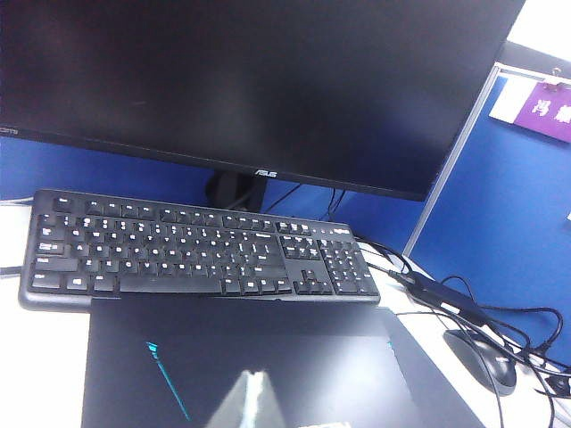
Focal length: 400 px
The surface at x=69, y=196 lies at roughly 0.460 meters from the camera.
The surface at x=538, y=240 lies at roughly 0.727 meters from the camera.
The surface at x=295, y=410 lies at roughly 0.338 meters from the camera.
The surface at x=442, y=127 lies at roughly 0.610 meters from the camera.
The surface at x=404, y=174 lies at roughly 0.630 meters from the camera.
